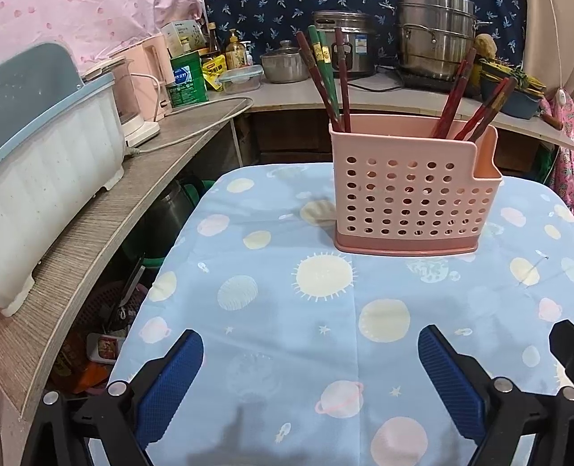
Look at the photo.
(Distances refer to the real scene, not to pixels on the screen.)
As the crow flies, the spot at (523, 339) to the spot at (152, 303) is 418 mm.
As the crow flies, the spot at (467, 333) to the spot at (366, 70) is 937 mm.
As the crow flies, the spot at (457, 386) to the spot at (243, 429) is 190 mm.
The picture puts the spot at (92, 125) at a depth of 312 mm.
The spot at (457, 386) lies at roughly 66 mm from the camera.
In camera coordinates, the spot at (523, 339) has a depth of 187 mm.
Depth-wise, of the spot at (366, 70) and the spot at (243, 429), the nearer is the spot at (243, 429).
